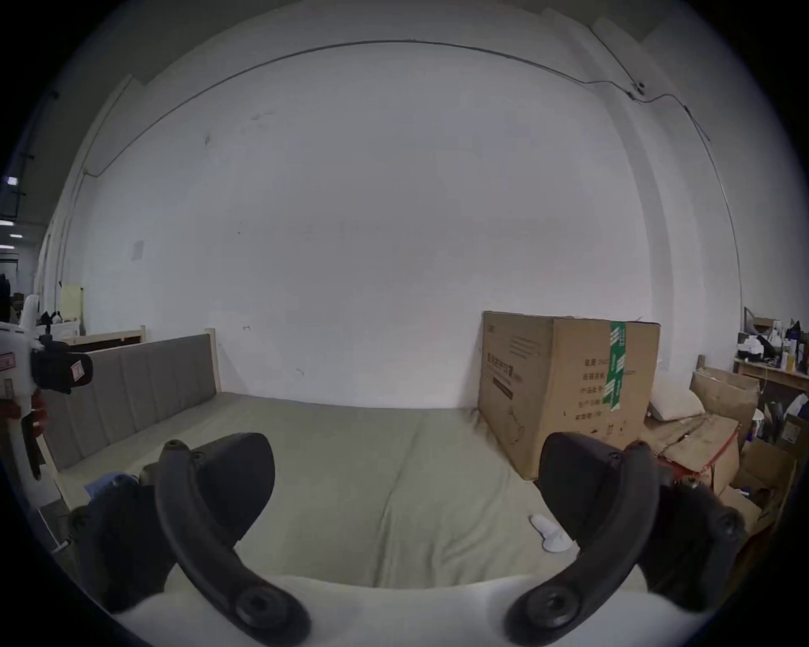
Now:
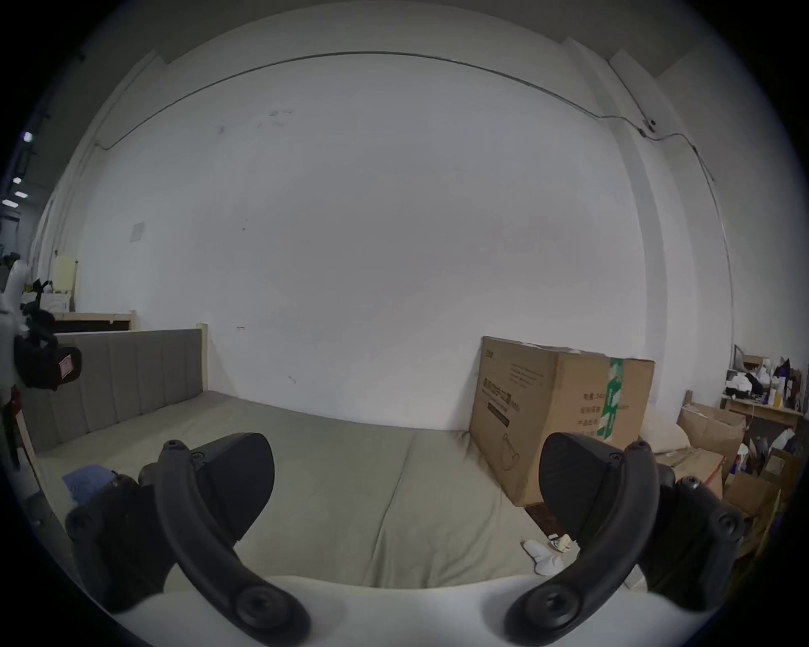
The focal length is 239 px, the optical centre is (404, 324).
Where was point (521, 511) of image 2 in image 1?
[529, 485]
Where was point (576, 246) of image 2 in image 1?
[571, 212]
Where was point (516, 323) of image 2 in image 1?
[516, 295]
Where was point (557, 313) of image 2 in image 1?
[558, 281]
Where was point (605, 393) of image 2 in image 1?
[608, 358]
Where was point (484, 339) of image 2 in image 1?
[485, 314]
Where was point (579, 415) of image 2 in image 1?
[582, 382]
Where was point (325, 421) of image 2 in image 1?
[335, 408]
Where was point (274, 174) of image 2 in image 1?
[261, 176]
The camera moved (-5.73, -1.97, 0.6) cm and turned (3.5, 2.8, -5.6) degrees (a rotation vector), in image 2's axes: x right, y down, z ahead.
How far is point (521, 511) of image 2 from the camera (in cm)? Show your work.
Same point in image 1: (529, 485)
Lens distortion: too large to triangulate
Depth by eye ≈ 51.1 cm
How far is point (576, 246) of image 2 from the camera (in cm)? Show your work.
Same point in image 1: (571, 212)
Lens distortion: too large to triangulate
Depth by eye ≈ 115.9 cm
